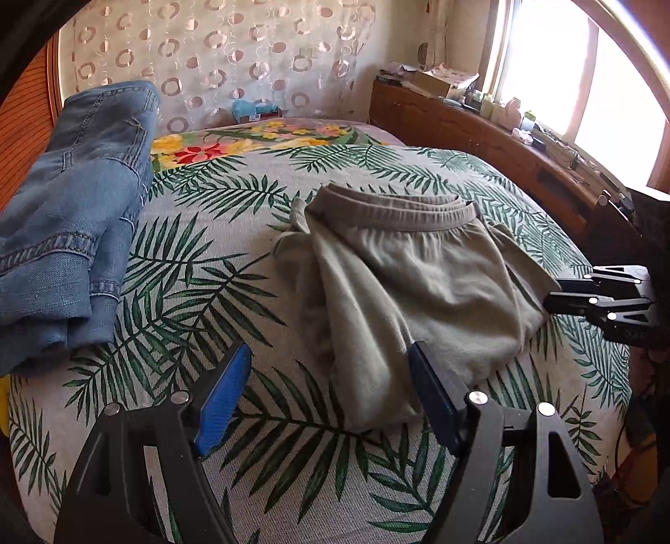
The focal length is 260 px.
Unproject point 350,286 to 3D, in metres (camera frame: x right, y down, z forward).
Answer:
(0.010, 0.003, 0.122)

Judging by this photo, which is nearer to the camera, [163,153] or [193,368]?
[193,368]

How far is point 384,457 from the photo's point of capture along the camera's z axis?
3.86 inches

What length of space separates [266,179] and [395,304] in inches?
6.99

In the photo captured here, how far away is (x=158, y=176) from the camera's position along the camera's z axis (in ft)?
0.767

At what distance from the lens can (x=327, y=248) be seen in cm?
13.2

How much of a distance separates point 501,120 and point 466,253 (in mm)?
1660

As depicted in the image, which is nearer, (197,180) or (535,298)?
(535,298)

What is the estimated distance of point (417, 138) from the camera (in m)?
1.514

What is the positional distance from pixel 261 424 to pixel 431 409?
74mm

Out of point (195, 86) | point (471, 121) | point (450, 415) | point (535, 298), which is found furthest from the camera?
point (195, 86)

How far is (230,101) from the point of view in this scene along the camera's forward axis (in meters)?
1.397

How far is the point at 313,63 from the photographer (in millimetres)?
1371

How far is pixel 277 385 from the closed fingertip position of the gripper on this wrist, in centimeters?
3.2

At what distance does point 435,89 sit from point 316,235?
1831 mm

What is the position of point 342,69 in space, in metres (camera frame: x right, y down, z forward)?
(0.107, -1.592, 1.463)

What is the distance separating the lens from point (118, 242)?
0.135 m

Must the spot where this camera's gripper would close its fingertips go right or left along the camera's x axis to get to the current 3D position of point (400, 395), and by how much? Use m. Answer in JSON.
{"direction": "right", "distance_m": 0.032}

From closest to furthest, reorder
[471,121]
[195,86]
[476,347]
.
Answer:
1. [476,347]
2. [471,121]
3. [195,86]

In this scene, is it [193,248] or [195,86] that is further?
[195,86]

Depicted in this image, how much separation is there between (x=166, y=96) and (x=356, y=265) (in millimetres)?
1951

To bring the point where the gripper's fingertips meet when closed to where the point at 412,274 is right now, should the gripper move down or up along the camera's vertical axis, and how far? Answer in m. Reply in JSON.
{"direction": "up", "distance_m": 0.039}

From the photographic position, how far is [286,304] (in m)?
0.147

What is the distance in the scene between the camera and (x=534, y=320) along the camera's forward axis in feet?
0.487

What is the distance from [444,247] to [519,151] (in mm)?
1312

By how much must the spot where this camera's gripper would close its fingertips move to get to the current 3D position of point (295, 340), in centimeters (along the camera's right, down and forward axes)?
(-1.7, -0.3, 0.3)

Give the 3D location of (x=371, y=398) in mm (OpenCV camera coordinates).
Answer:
(18, 49, 99)
